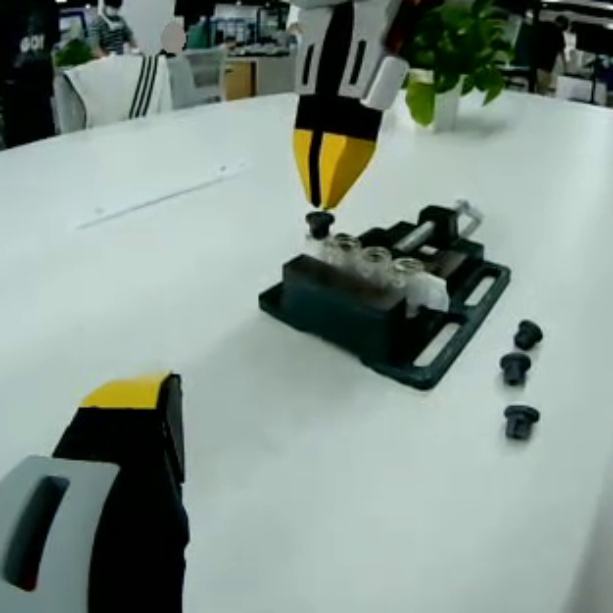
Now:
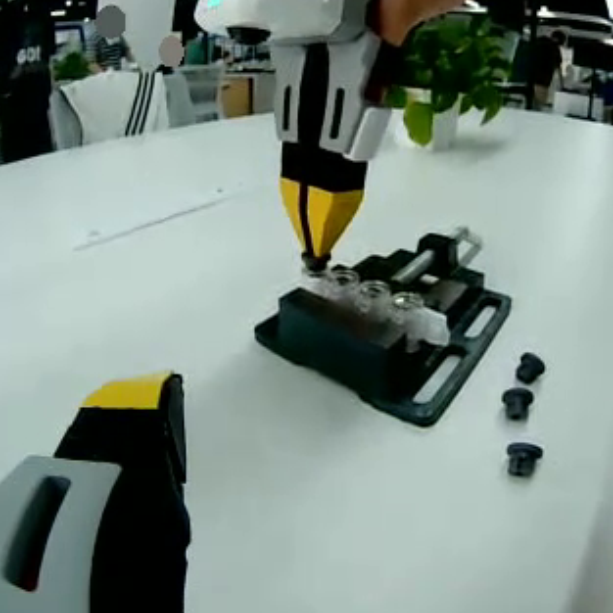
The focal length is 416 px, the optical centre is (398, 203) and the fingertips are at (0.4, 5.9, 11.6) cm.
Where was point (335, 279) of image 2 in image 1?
[338, 245]
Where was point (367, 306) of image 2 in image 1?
[368, 271]
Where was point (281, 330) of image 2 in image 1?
[284, 297]
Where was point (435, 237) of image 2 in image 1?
[436, 209]
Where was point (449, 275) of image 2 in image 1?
[449, 246]
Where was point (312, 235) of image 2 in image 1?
[321, 187]
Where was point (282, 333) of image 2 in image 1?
[286, 300]
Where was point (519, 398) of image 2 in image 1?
[517, 363]
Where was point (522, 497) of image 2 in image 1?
[519, 461]
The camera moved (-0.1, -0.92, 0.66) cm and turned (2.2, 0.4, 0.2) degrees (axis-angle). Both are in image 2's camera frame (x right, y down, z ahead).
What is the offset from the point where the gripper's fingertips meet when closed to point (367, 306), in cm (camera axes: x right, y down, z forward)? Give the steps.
In image 1: (368, 271)
Lens distortion: too large to triangulate
Depth by eye: about 23.3 cm
Right of the camera = (x - centre x) * depth / focal length = (367 - 398) * 23.3 / 416 = -1.7 cm
Down from the camera = (y - centre y) * depth / focal length = (306 - 203) * 23.3 / 416 = 5.8 cm
From the fingertips = (right, down, depth) - fingertips = (-1.7, 5.8, 23.3) - (0.4, 5.9, 11.6) = (-2.1, -0.1, 11.7) cm
Is that point where the fingertips would close? no
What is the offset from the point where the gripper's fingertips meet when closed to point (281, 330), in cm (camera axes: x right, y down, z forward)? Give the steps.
In image 1: (284, 297)
Lens distortion: too large to triangulate
Depth by eye: about 24.5 cm
Right of the camera: about -7.4 cm
Down from the camera: about 7.9 cm
From the fingertips = (right, down, depth) - fingertips = (-7.4, 7.9, 24.5) - (0.4, 5.9, 11.6) = (-7.8, 2.0, 12.9) cm
Is that point where the fingertips would close? no
